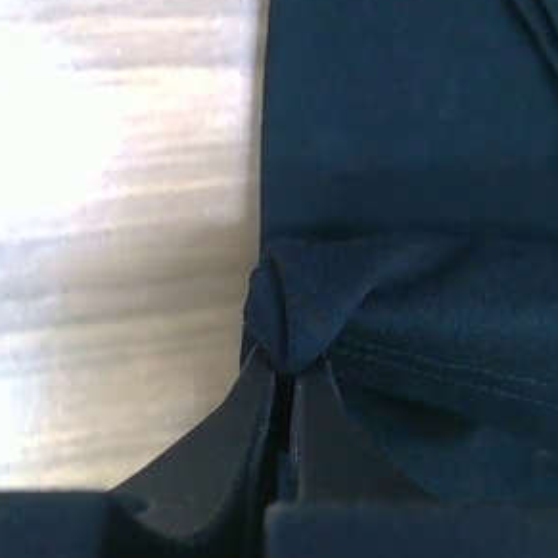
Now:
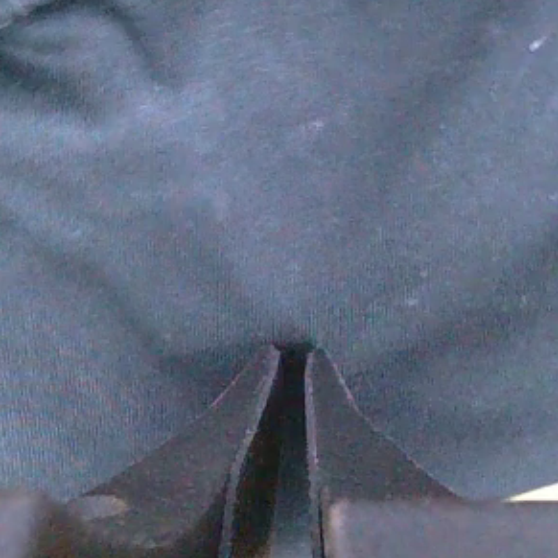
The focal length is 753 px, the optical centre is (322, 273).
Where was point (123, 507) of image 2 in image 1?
on the gripper
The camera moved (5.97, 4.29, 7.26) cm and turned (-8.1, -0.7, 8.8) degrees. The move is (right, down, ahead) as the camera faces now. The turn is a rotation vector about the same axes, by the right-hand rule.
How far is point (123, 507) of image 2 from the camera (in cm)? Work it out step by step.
Match in image 1: it moves with the camera, so can't triangulate
Depth by eye: about 7.4 cm
